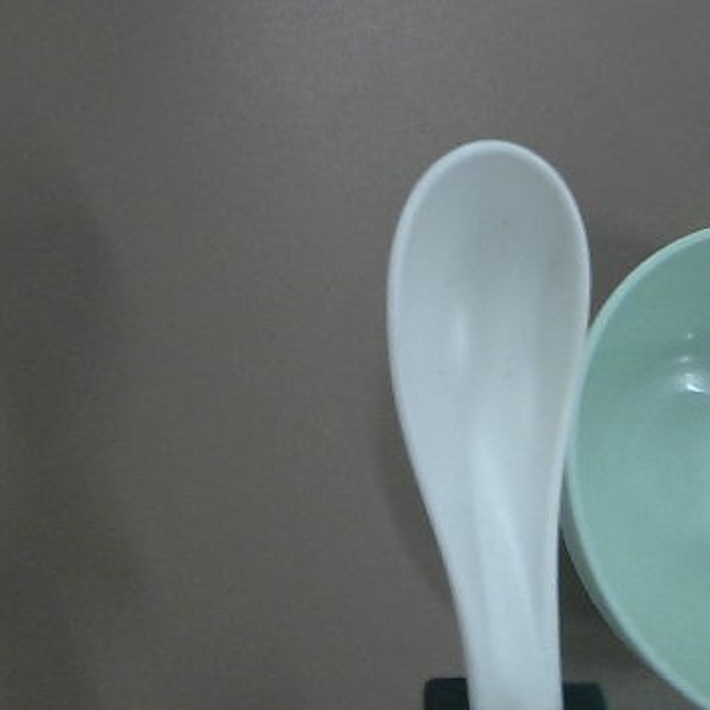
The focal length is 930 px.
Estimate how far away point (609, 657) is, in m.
0.27
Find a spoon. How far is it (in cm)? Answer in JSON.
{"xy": [492, 261], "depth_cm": 17.8}
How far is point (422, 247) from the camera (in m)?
0.18
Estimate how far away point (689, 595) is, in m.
0.27
